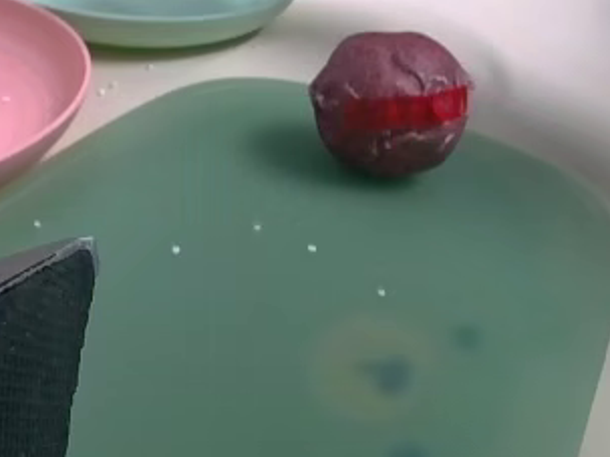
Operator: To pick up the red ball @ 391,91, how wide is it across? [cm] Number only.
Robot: 5.9
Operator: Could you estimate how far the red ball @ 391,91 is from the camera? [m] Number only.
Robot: 0.292
